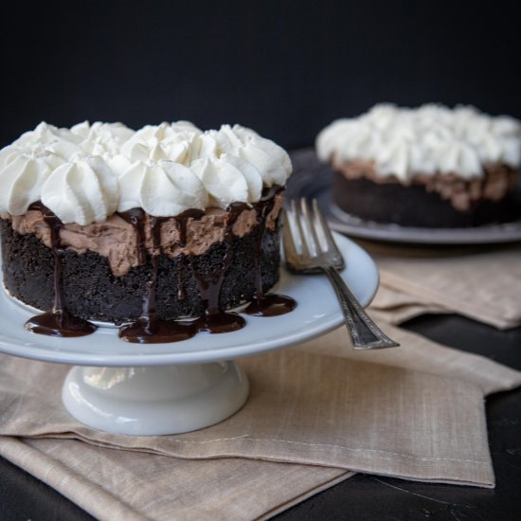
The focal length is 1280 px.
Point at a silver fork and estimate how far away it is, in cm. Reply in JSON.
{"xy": [327, 260], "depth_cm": 66.8}
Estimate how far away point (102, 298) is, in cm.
59.3
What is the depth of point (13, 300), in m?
0.62
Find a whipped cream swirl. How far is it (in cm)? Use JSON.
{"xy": [161, 188], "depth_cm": 57.5}
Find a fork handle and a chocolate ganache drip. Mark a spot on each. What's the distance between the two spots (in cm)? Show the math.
Fork handle: pixel (357, 316), depth ≈ 59.0 cm
Chocolate ganache drip: pixel (59, 309), depth ≈ 59.5 cm
Offset across the image ≈ 13.9 cm
Depth offset = 59.5 − 59.0 = 0.5 cm
Total distance = √(offset across the image² + depth offset²) = √(13.9² + 0.5²) = 13.9 cm
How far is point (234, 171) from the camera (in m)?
0.59
